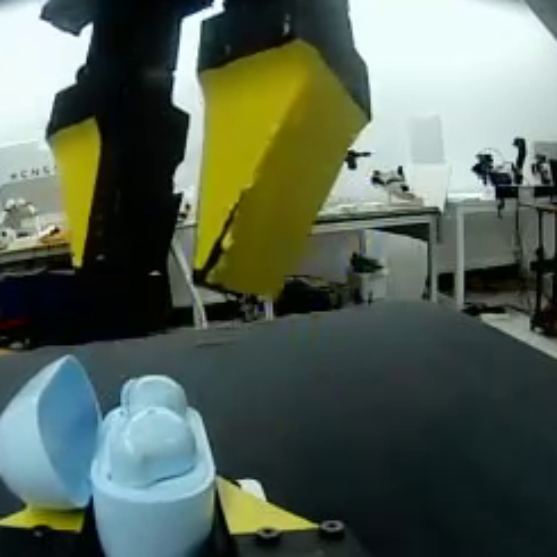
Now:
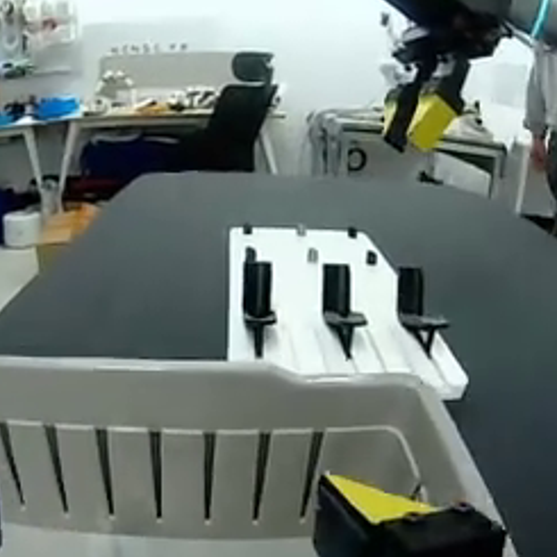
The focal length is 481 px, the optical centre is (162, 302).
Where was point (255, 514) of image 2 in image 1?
out of view
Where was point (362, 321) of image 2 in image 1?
out of view
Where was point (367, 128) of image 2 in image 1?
hidden
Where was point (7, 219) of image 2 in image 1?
out of view
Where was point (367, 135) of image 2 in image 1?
hidden
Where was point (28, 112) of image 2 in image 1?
out of view
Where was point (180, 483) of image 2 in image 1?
out of view
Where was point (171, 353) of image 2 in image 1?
out of view
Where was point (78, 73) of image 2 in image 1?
out of view
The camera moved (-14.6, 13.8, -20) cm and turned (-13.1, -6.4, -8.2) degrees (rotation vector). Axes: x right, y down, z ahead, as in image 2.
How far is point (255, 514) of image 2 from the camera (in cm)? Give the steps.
Same point in image 1: out of view, so can't triangulate
Depth ≈ 18.9 cm
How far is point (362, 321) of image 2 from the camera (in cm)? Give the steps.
Same point in image 1: out of view, so can't triangulate
Depth ≈ 29.0 cm
